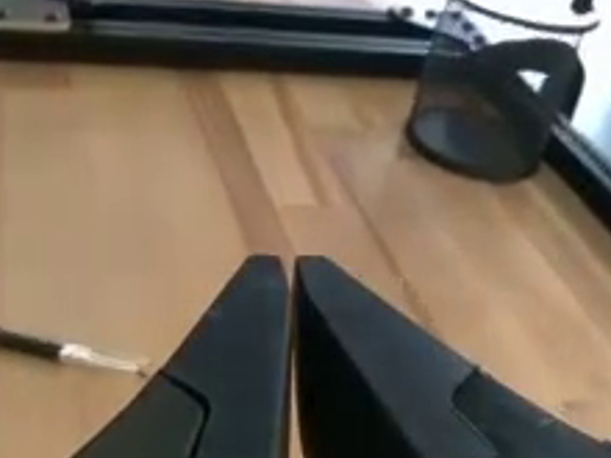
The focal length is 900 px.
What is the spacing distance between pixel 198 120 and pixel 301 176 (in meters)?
0.07

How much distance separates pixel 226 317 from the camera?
0.287ft

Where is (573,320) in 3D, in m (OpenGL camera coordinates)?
(0.121, -0.041, -0.432)

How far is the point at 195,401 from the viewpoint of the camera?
0.07 meters

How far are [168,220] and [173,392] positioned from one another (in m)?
0.36

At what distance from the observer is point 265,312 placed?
88 mm

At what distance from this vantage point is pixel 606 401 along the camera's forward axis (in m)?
0.39

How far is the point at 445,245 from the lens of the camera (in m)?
0.46

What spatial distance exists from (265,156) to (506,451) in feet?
1.43

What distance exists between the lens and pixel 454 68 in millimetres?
515

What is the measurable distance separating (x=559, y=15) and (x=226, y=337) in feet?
1.50

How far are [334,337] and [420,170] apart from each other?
0.44 metres

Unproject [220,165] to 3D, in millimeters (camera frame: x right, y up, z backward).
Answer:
(-46, 35, -480)

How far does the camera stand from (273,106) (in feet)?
1.79

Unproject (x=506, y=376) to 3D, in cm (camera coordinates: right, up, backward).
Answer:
(8.2, -6.0, -38.9)

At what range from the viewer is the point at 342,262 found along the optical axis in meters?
0.43

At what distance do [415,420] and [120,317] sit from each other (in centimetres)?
31.2

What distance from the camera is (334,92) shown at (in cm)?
57.7
